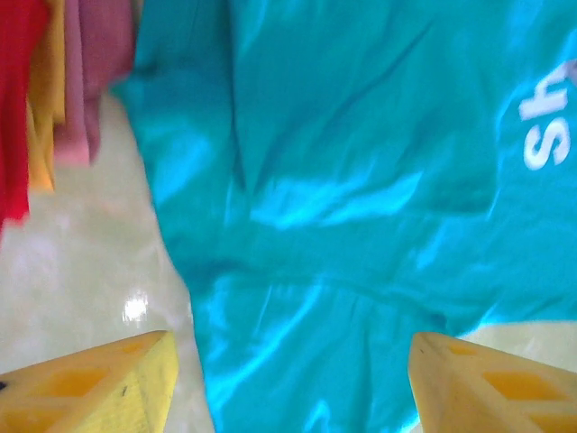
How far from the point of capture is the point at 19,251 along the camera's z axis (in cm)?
18.7

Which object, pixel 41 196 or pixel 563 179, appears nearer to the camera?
pixel 41 196

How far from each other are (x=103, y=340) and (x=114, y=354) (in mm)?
152

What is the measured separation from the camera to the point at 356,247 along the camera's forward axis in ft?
0.705

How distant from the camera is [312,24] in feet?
0.597

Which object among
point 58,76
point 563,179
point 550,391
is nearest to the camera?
point 550,391

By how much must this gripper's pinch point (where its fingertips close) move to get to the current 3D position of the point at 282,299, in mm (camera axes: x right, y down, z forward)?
(-5, 20, 118)

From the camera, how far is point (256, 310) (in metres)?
0.211

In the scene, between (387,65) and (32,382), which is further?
(387,65)

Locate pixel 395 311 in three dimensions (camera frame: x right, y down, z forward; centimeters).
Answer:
(6.9, 6.2, 23.0)

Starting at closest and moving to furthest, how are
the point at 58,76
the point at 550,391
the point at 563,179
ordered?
1. the point at 550,391
2. the point at 58,76
3. the point at 563,179

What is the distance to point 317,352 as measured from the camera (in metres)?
0.225

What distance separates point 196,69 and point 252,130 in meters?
0.041

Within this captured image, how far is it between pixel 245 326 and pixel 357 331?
72mm

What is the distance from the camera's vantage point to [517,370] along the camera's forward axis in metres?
0.070

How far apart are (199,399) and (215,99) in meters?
0.181

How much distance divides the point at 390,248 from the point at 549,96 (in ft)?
0.447

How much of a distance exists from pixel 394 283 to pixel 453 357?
156 millimetres

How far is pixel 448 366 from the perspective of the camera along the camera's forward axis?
72 millimetres

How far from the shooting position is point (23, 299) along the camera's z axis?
0.632 ft

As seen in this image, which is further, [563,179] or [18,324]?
[563,179]

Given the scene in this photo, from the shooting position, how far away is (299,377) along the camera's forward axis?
0.743 ft

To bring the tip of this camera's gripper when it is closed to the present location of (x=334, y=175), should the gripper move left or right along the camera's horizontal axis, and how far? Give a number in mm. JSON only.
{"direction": "right", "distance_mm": 24}

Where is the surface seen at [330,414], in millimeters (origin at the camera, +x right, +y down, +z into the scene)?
(28, 133, 236)

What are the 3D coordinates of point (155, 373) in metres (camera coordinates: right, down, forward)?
(-0.031, 0.036, 0.081)

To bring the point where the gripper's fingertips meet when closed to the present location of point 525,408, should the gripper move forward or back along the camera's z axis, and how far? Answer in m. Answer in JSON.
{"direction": "back", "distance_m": 0.038}

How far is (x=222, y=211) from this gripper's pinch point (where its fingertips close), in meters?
0.113
